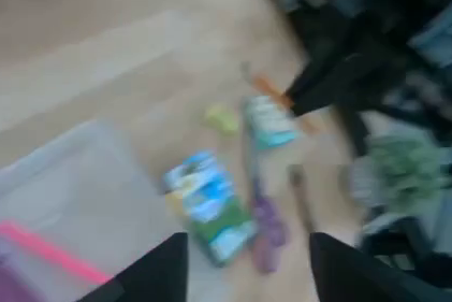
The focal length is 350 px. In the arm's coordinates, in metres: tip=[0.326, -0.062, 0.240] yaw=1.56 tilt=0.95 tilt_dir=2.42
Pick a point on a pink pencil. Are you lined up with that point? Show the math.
Pink pencil: pixel (53, 254)
Going straight down, the gripper lands at: (34, 283)
Error right in the image ≈ 0.010 m
Error up in the image ≈ 0.024 m
Image right, in the arm's axes = (cos(yaw), sin(yaw)) = (cos(1.56), sin(1.56)) = (0.011, 1.000)
Image up, in the arm's axes = (-sin(yaw), cos(yaw)) = (-1.000, 0.011)
Move = error right · image right + error up · image up = 0.010 · (0.011, 1.000) + 0.024 · (-1.000, 0.011) = (-0.024, 0.010) m
Goal = tip + move = (0.326, -0.062) + (-0.024, 0.010) = (0.302, -0.052) m
Length of the move = √((-0.024)² + 0.010²) = 0.026 m
Lined up (within 0.02 m)? 0.026 ≥ 0.02, so no
